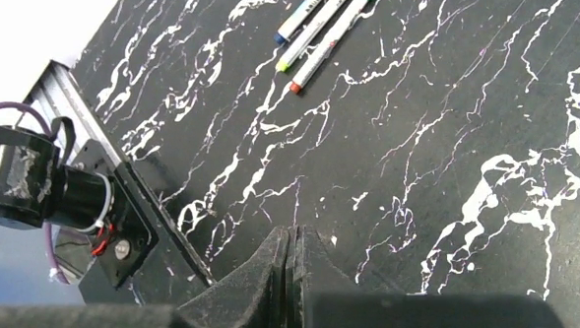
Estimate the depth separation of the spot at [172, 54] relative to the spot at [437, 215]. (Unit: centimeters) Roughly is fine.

23 cm.

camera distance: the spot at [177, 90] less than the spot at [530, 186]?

No.

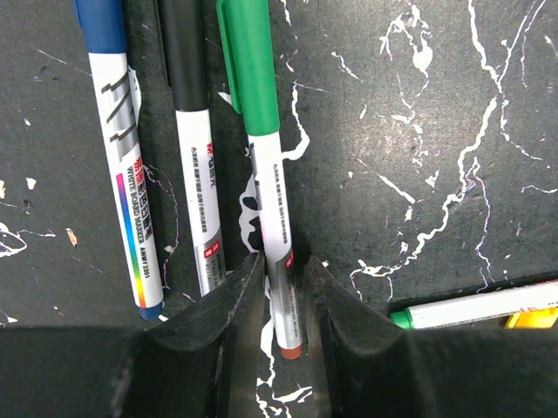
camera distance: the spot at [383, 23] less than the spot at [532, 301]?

Yes.

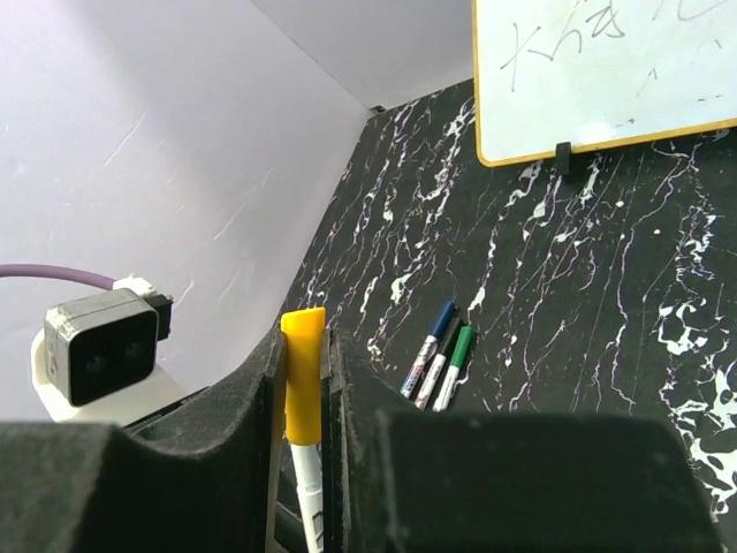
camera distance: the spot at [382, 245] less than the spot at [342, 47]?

Yes.

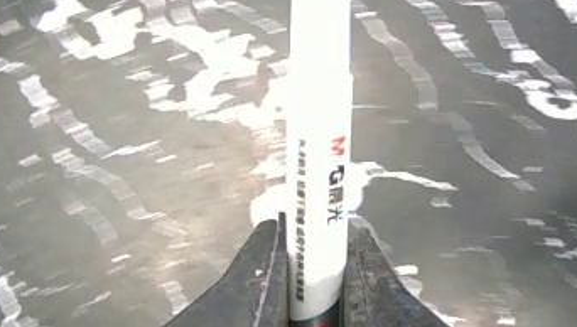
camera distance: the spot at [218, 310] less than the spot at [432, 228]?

Yes.

